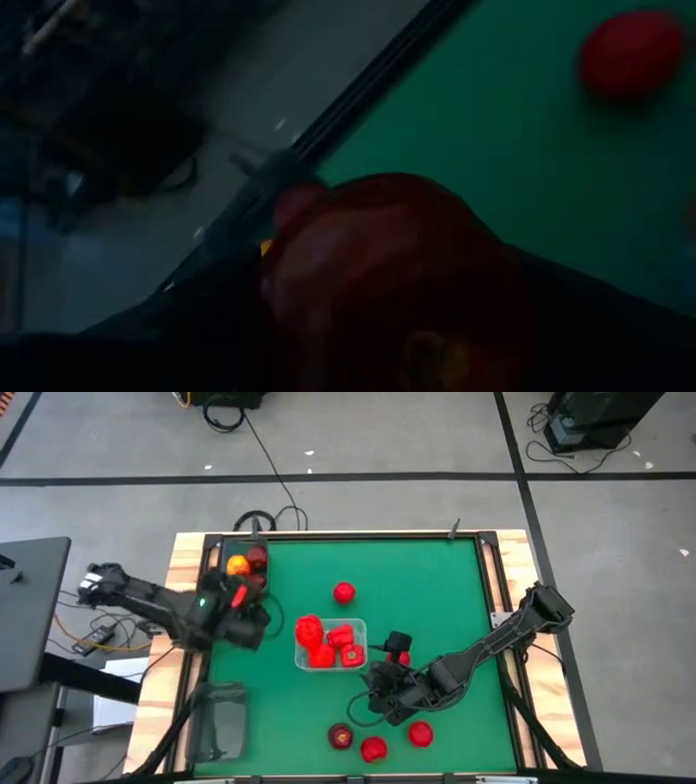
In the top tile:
Query: Measure how far the dark maroon apple at (392, 283) is from the gripper's fingertips. Reply in plain English.
Result: Measured from the fingertips, the dark maroon apple at (392, 283) is 0.037 metres away.
